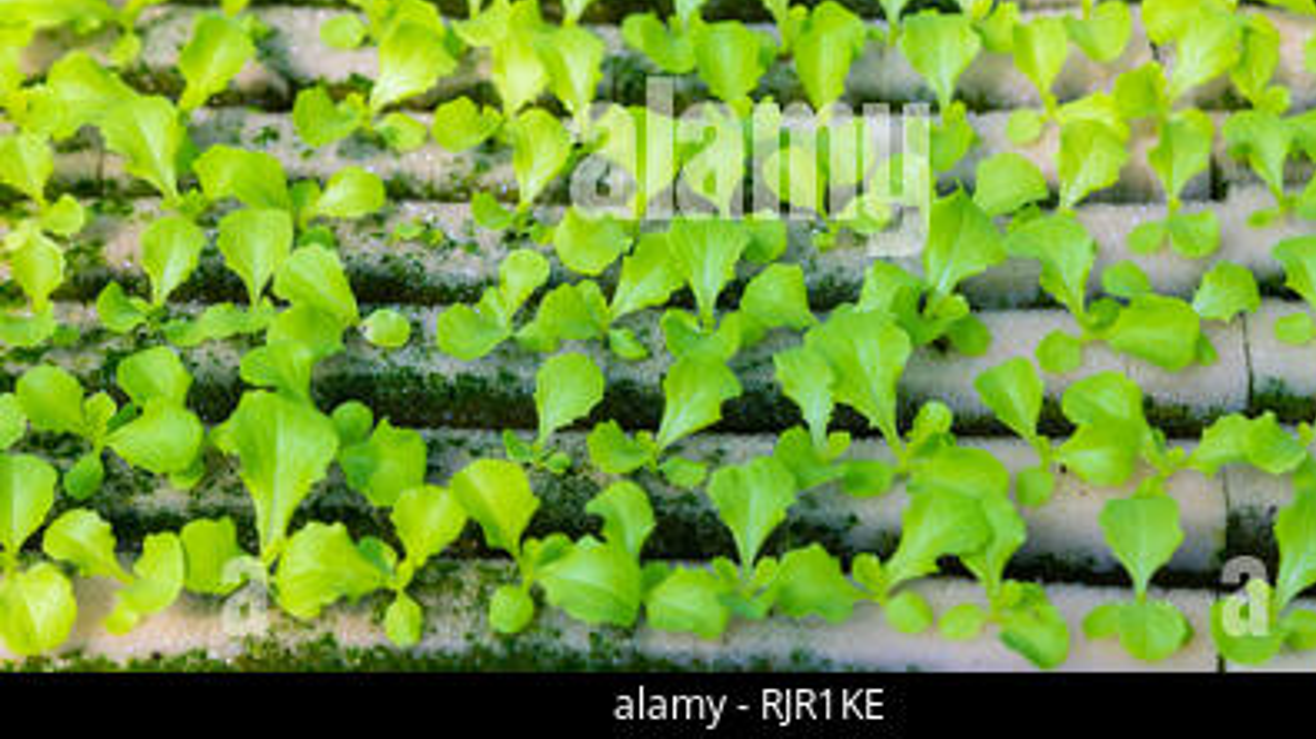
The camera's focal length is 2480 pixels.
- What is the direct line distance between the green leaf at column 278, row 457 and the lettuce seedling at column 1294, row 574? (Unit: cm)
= 23.1
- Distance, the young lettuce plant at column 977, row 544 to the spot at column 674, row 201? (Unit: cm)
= 12.6
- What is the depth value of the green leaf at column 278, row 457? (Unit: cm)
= 56.6
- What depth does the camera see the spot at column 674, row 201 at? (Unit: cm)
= 62.6
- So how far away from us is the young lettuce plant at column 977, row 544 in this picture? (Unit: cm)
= 55.4
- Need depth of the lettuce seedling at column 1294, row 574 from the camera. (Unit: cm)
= 55.4
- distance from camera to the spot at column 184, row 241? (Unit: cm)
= 60.9
